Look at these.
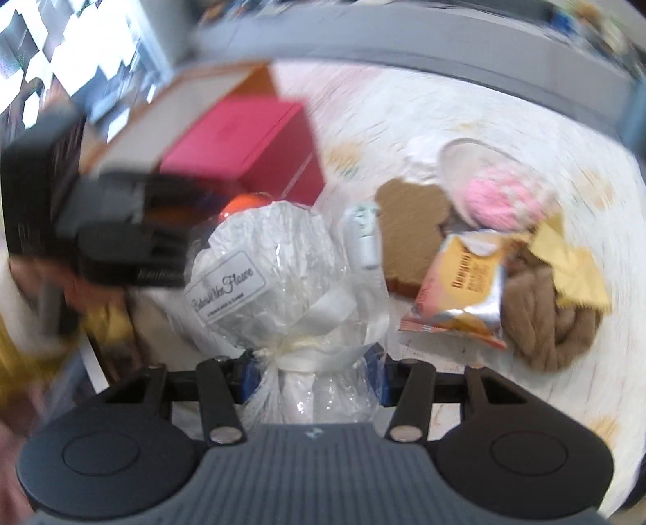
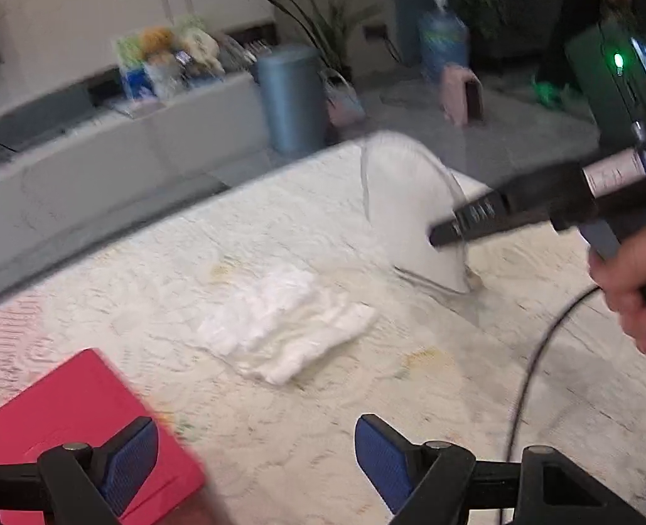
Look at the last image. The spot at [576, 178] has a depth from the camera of one hundred eighty millimetres.
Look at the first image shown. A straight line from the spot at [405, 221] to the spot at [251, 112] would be one hundred ninety-two millimetres long.
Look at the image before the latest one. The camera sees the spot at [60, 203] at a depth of one hundred forty-six millimetres.
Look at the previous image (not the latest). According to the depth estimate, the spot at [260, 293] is one hundred twelve millimetres from the camera.
